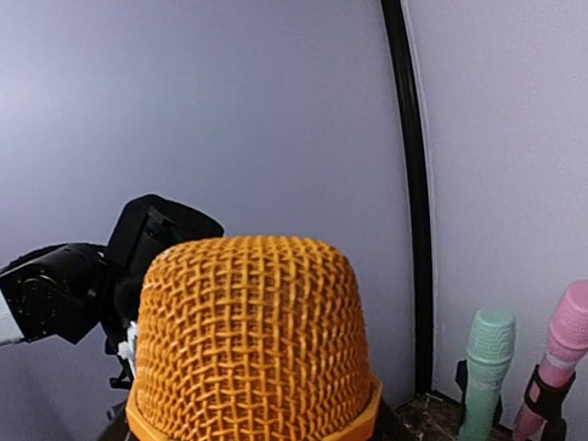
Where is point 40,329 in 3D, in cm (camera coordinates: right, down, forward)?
(-18.6, 8.5, 26.3)

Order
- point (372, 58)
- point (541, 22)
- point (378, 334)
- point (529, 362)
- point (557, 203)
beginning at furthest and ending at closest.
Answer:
point (378, 334) > point (372, 58) > point (529, 362) > point (557, 203) > point (541, 22)

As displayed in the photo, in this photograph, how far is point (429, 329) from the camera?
2.845ft

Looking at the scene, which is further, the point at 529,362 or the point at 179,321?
the point at 529,362

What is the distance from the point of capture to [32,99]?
493 millimetres

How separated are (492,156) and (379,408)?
2.223ft

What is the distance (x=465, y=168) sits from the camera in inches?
28.28

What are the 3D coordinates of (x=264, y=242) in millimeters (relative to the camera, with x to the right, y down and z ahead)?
(-5, 4, 72)

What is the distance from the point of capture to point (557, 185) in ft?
1.821

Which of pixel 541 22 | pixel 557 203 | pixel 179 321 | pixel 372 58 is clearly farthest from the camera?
pixel 372 58

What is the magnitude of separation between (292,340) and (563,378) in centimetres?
35.4

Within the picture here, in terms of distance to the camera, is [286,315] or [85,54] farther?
[85,54]

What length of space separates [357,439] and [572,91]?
0.621m

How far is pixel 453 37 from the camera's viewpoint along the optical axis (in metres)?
0.663

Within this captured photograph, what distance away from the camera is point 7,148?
1.592 feet

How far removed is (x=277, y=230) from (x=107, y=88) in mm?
356

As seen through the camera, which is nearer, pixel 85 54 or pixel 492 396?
pixel 492 396

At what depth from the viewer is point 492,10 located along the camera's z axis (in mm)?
573

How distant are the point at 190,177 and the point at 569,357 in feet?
1.785

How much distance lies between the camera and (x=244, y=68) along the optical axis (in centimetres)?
64.0

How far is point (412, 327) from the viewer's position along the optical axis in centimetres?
87.9

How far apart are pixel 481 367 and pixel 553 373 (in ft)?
0.218

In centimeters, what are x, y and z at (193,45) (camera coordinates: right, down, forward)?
(-15.3, -27.2, 59.5)
